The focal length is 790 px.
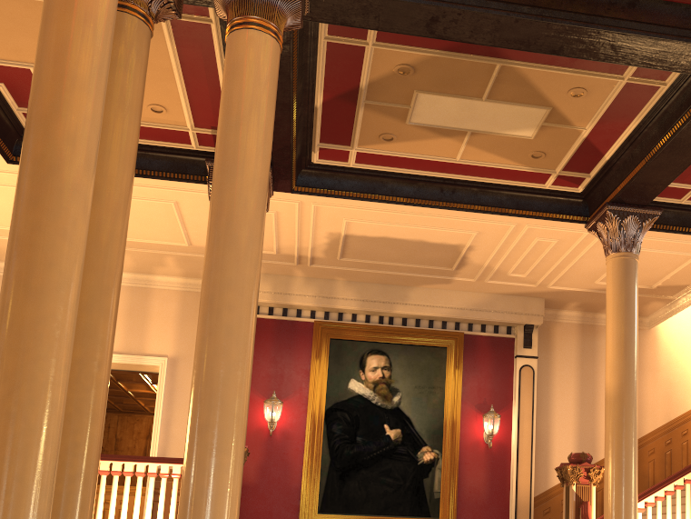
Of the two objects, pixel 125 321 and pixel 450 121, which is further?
pixel 125 321

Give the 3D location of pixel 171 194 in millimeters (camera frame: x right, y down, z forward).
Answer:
(-2174, -761, 10492)

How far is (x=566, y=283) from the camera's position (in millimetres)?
12487

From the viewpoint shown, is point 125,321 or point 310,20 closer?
point 310,20

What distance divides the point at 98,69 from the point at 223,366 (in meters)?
1.70

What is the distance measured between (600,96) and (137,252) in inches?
300

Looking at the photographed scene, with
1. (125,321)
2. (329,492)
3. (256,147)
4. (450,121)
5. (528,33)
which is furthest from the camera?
(125,321)

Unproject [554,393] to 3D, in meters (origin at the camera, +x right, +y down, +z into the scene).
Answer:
(3.66, 2.29, 13.36)

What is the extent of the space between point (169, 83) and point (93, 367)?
3846 millimetres

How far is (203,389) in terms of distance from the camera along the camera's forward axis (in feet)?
15.4

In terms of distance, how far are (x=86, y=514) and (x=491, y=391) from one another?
31.0 feet

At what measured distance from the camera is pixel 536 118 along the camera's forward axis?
784 cm

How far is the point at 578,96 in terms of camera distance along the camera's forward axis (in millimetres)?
7436

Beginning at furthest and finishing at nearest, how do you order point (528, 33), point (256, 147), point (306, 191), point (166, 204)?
point (166, 204), point (306, 191), point (528, 33), point (256, 147)

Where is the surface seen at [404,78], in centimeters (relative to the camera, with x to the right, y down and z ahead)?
(52, -158, 745)

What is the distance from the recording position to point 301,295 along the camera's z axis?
1301 cm

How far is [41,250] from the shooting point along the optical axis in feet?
13.3

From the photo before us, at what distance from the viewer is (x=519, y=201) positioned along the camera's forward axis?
9254 mm

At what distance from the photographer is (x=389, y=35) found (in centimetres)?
691

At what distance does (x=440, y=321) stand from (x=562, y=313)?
2268 millimetres

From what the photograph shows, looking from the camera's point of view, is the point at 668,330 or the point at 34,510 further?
the point at 668,330

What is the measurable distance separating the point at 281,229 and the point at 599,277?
4.94 meters

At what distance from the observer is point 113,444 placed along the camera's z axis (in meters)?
17.8
